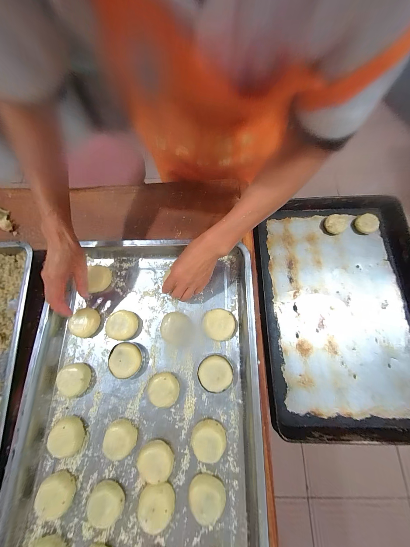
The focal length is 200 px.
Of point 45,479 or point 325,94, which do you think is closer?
point 325,94

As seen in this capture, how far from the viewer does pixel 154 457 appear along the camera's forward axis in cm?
32.8

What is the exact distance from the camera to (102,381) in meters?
0.38

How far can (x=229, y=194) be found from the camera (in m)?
0.51

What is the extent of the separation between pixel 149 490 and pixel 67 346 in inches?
11.08

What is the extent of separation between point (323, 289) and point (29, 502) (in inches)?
29.19

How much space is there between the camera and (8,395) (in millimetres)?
342

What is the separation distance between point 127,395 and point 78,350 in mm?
134

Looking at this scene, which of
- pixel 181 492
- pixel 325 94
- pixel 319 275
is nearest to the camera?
pixel 325 94

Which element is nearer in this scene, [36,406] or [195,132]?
[36,406]

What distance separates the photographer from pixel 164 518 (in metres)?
0.31

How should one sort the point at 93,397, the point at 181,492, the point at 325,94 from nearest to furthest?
1. the point at 325,94
2. the point at 181,492
3. the point at 93,397

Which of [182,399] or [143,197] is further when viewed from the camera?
[143,197]

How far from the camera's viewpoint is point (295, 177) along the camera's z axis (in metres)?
0.27

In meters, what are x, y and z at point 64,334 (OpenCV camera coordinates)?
(-0.280, 0.122, 0.402)

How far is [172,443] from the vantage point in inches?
13.81

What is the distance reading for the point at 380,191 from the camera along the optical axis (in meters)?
0.59

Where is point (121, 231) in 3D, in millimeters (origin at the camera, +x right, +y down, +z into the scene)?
(-195, -98, 472)

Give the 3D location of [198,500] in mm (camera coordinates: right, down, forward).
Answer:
(-10, 360, 321)

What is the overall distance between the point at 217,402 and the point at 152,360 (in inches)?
5.48

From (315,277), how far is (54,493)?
2.360 feet

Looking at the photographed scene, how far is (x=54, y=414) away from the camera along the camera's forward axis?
1.203ft

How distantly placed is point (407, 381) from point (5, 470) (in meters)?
0.79
